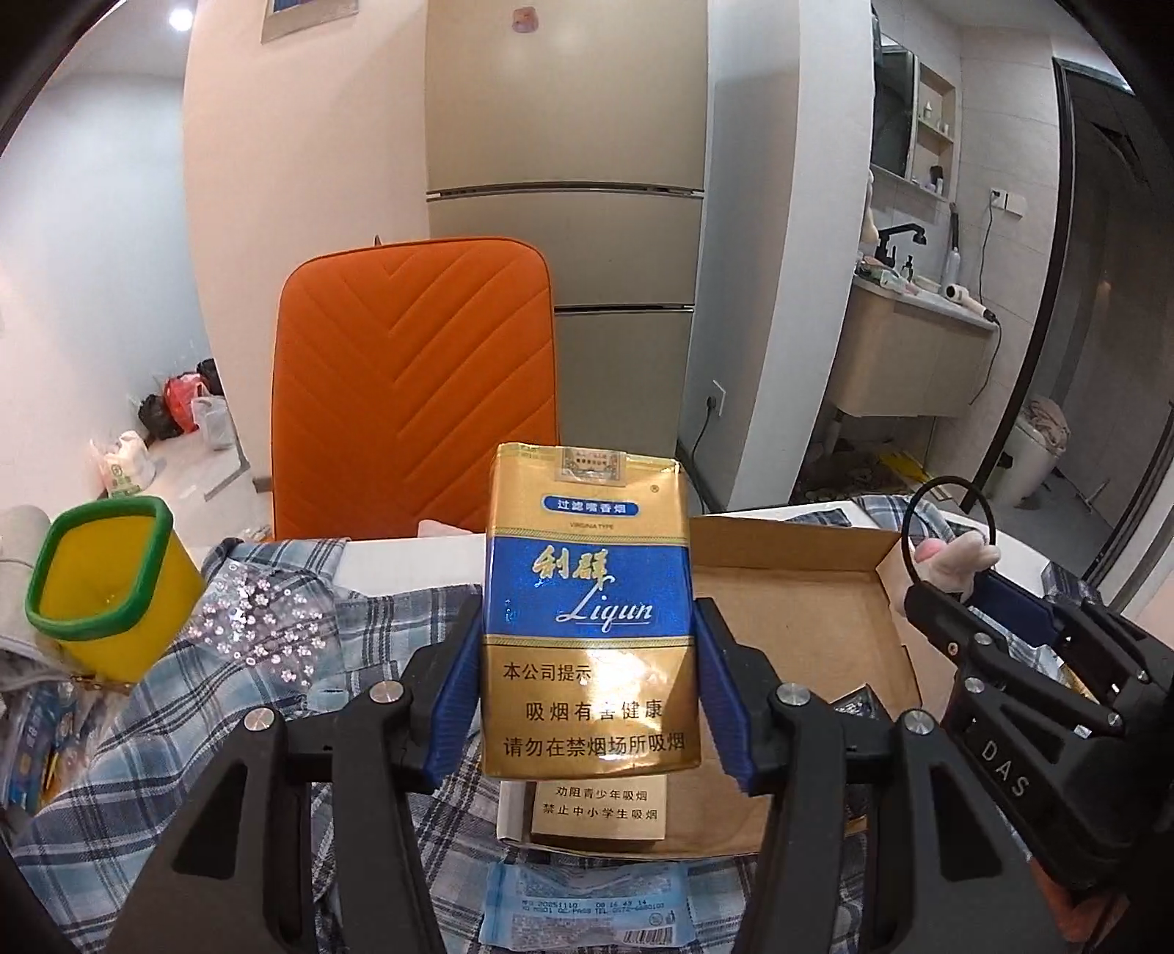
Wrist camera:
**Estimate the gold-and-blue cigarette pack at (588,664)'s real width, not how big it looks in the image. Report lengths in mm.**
51

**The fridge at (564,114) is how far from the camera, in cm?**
57.7

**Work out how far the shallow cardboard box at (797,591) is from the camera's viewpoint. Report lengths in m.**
0.264

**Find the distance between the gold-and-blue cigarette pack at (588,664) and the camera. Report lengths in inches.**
3.9

